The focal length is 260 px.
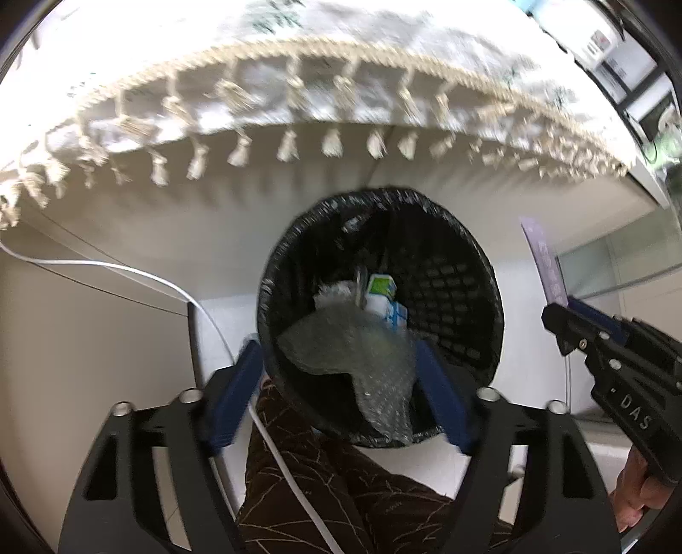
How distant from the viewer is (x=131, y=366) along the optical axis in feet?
1.223

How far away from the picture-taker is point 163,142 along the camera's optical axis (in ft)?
0.383

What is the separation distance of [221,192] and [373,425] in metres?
0.277

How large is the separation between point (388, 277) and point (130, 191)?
0.396 meters

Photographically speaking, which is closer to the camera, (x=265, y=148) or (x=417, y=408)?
(x=265, y=148)

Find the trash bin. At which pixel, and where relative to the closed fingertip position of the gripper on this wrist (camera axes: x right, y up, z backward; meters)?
[478, 273], offset (0.177, 0.044, -0.170)

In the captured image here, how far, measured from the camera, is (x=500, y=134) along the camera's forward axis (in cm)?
16.1

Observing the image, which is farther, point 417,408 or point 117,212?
point 417,408

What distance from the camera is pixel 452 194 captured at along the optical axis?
319 millimetres

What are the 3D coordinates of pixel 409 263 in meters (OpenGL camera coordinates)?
(0.109, 0.026, -0.393)

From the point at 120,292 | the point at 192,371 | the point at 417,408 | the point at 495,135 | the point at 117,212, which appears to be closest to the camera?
the point at 495,135

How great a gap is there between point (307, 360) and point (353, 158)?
20.0cm

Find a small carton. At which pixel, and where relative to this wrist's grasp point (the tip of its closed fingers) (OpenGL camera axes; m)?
(386,301), offset (0.080, 0.000, -0.306)

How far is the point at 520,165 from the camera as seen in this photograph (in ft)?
0.678

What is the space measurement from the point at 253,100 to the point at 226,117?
0.020 m

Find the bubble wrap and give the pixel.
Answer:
(362,354)

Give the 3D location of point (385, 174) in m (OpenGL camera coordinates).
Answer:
(0.050, 0.113, -0.261)

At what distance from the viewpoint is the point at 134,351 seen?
39.4 cm

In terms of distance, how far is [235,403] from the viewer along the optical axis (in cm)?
7.8

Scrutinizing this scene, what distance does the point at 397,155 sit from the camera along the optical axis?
0.225 metres
